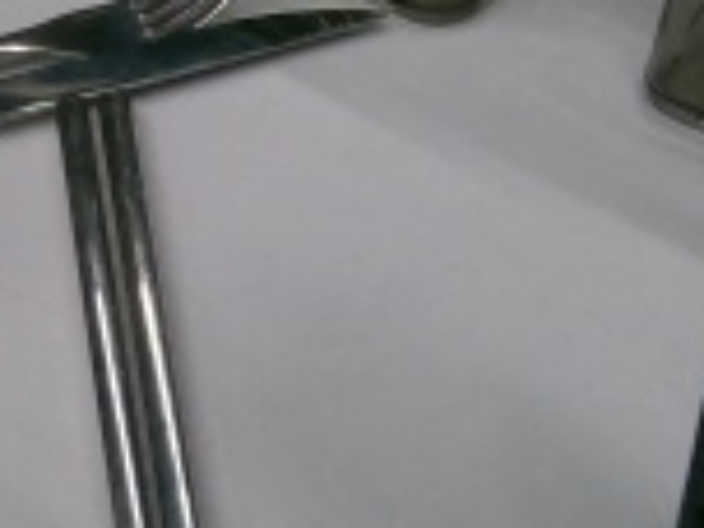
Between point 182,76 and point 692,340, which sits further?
point 182,76

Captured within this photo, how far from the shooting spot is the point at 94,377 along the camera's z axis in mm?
162

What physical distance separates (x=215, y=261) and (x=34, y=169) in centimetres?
4.6

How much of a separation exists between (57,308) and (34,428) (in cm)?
2.6

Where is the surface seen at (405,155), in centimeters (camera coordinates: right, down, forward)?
(0.9, -2.1, 20.2)

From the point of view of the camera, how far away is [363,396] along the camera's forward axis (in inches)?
6.40

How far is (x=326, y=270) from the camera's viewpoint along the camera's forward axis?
0.181 metres

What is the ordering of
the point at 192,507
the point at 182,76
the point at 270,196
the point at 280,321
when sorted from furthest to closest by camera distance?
the point at 182,76, the point at 270,196, the point at 280,321, the point at 192,507

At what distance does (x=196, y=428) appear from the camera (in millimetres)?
157

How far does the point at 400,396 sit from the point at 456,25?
10.1 centimetres

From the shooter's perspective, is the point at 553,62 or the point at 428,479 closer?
the point at 428,479

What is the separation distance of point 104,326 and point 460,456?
0.202ft

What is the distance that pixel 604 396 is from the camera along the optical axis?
0.542ft

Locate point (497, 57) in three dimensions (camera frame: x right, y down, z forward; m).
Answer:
(0.029, -0.043, 0.224)

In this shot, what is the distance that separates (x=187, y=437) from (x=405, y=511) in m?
0.034

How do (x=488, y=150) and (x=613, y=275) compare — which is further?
(x=488, y=150)

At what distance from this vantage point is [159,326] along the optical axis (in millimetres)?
170

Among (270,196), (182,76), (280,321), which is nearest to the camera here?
(280,321)

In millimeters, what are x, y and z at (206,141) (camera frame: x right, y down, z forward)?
(-30, -25, 204)

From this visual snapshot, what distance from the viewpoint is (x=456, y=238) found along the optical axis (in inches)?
7.38

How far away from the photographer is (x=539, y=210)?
193mm

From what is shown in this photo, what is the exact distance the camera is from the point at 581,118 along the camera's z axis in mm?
211
